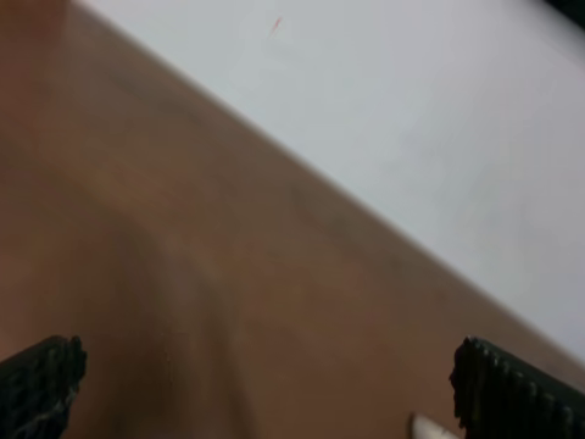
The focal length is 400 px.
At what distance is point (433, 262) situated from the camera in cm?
72.5

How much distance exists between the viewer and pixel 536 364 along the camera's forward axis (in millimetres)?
691

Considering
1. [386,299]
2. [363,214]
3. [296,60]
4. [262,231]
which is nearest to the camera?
[262,231]

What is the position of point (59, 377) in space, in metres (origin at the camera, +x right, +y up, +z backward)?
(-0.053, -0.036, -0.086)

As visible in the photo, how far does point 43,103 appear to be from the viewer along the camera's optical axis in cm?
47.3

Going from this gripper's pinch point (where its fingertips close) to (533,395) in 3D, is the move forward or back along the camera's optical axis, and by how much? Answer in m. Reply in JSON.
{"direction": "back", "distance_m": 0.022}

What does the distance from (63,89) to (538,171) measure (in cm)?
68.9

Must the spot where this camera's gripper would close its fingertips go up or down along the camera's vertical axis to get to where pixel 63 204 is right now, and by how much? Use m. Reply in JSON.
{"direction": "up", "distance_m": 0.049}

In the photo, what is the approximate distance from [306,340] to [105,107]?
40.9 centimetres

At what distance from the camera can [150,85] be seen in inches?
24.96

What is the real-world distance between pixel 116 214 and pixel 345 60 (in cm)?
40.6

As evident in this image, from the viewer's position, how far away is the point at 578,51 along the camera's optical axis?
1.763 feet

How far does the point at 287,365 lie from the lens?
0.41 meters

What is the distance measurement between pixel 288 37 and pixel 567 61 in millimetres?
385

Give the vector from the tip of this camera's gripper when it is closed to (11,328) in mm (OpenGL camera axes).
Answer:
(-208, -50, -193)

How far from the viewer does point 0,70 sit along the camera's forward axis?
18.55 inches

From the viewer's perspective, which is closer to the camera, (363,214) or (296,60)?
(296,60)

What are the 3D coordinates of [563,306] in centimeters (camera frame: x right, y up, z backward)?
(47.5, -15.3, -71.9)

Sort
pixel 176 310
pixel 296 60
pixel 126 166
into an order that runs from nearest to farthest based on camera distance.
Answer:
pixel 176 310 → pixel 126 166 → pixel 296 60

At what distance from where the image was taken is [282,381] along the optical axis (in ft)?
1.29

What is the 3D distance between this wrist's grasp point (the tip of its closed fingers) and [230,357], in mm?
304

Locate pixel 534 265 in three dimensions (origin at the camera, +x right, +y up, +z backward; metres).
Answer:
(0.407, -0.077, -0.688)

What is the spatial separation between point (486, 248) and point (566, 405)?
68.6cm

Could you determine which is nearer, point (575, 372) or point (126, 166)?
point (126, 166)

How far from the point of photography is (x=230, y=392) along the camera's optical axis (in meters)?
0.35
